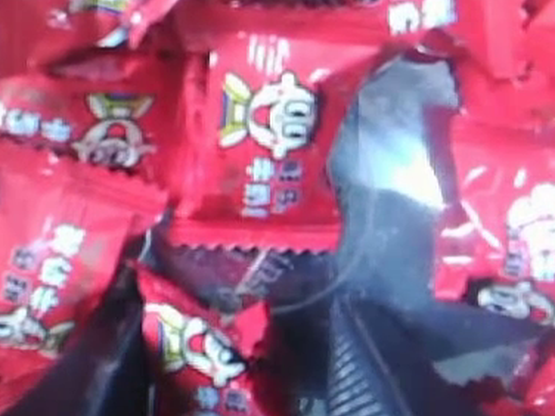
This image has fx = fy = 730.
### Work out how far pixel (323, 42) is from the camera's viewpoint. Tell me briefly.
In this image, the depth of pixel (323, 42) is roughly 10.0 centimeters.

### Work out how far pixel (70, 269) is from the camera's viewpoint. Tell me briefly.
In this image, the depth of pixel (70, 269) is roughly 11.4 centimeters.

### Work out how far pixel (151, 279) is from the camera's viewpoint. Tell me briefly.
In this image, the depth of pixel (151, 279) is roughly 10.6 centimeters.

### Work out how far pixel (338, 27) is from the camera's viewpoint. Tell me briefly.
In this image, the depth of pixel (338, 27) is roughly 10.0 centimeters.

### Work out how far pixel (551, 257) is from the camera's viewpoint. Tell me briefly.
In this image, the depth of pixel (551, 257) is roughly 10.8 centimeters.

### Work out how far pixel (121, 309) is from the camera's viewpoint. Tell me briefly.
In this image, the depth of pixel (121, 309) is roughly 11.0 centimeters.

